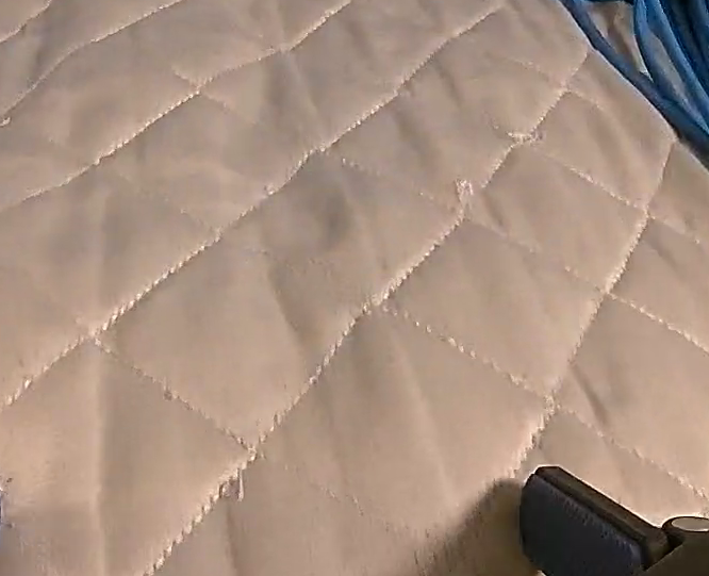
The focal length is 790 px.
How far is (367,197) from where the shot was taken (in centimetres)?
20.7

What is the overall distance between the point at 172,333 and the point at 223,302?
14 millimetres

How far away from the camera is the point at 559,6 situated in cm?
30.5

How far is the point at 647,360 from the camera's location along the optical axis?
17.8 cm

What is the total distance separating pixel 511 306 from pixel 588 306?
2.0 centimetres

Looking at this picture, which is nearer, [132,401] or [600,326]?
[132,401]

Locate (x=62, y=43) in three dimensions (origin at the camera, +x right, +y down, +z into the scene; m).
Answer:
(-0.096, -0.082, 0.245)

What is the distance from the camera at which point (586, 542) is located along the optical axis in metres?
0.108

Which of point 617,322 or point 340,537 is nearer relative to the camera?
point 340,537

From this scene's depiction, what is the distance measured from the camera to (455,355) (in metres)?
0.172

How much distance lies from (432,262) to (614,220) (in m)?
0.058

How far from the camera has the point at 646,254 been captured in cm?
20.5

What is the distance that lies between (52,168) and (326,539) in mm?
125

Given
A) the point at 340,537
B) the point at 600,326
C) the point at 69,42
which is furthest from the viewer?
the point at 69,42

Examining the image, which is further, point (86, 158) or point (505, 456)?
point (86, 158)

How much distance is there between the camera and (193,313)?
0.568ft

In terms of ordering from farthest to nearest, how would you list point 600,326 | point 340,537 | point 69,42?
point 69,42
point 600,326
point 340,537

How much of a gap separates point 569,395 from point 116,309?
101 mm

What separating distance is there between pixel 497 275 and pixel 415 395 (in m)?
0.043

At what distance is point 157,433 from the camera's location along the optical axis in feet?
0.493

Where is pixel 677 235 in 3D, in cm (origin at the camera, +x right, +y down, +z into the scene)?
(9.1, -1.4, 21.2)

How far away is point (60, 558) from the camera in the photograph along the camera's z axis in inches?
5.13

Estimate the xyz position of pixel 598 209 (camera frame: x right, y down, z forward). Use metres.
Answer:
(0.068, -0.022, 0.215)
